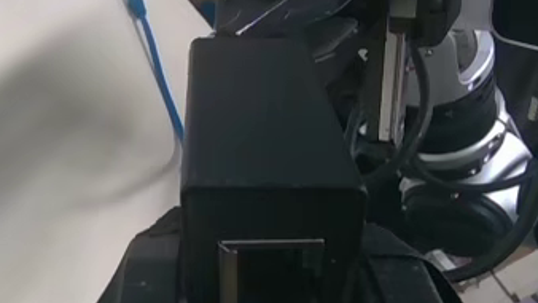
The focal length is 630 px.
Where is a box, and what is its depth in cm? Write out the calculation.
Pixel: (268, 275)
Endpoints: (183, 273), (349, 273)
Span in pixels = 349 − 183 = 166 px
Real span ≈ 1.9 cm
Depth = focal length × real span ÷ span in pixels = 630 × 1.9 ÷ 166 = 7.2 cm
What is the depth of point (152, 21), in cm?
53.3
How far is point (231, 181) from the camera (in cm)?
6.8
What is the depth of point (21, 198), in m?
0.263
